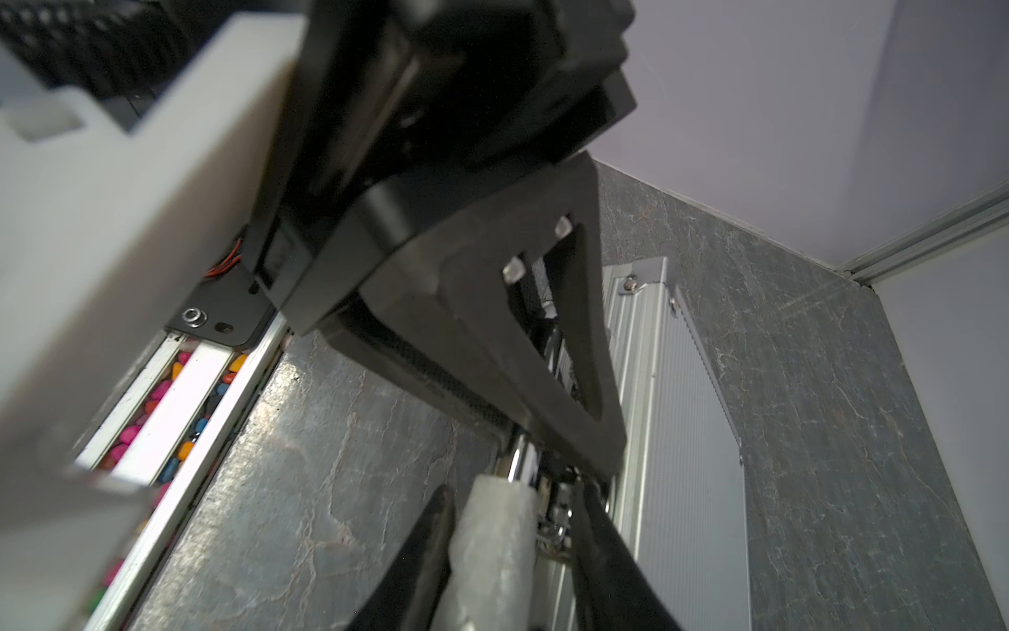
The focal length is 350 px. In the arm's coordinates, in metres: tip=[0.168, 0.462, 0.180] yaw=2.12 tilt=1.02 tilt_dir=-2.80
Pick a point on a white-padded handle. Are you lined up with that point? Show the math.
White-padded handle: pixel (490, 546)
Where the gripper would land if lowered vertically: (508, 508)
Error right in the image ≈ -0.011 m
Error up in the image ≈ -0.008 m
Image right, in the arm's axes = (cos(yaw), sin(yaw)) = (cos(2.12), sin(2.12)) = (-0.522, 0.853)
Image up, in the arm's axes = (-sin(yaw), cos(yaw)) = (-0.853, -0.522)
Move = error right * image right + error up * image up = -0.011 * (-0.522, 0.853) + (-0.008) * (-0.853, -0.522) = (0.013, -0.005) m
Goal = tip + move = (0.168, 0.462) + (0.013, -0.005) = (0.181, 0.457) m
Distance to move = sqrt(0.013^2 + (-0.005)^2) = 0.014 m
Lined up (within 0.02 m)? 0.014 < 0.02, so yes
